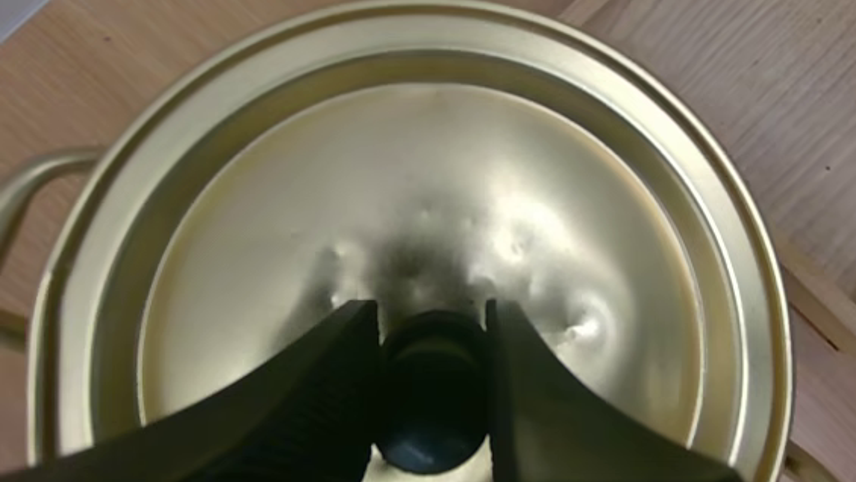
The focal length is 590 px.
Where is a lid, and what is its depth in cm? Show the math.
Position in the image: (415, 155)
Edges: (72, 218), (775, 262)
Size in pixels = √((775 − 72)² + (262 − 218)²) = 704 px
Physical size ≈ 15.8 cm
Depth = focal length × physical size / size in pixels = 590 × 15.8 / 704 = 13.2 cm
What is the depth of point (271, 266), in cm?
14.0
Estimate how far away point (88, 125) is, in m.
0.222
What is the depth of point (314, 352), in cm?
10.1
